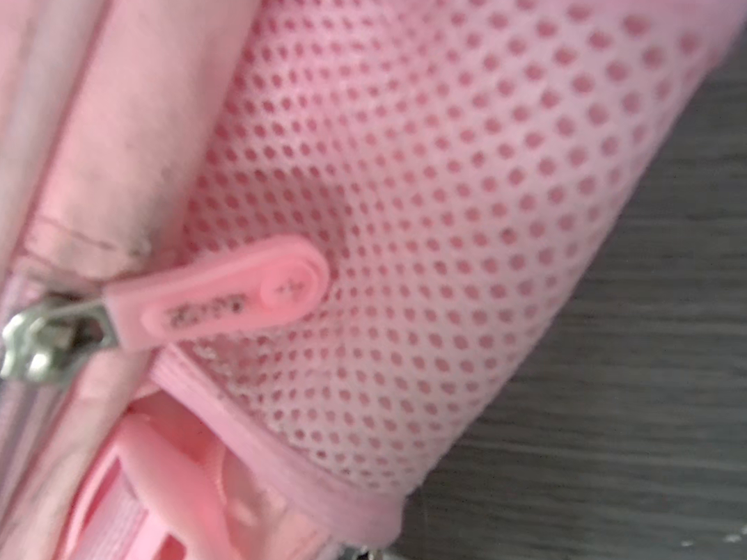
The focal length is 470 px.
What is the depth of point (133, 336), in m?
0.062
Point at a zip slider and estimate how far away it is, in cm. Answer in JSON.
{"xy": [250, 289], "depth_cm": 6.3}
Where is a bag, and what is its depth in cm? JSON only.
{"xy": [185, 193], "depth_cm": 6.4}
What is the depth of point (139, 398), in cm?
7.4
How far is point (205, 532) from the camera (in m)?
0.073
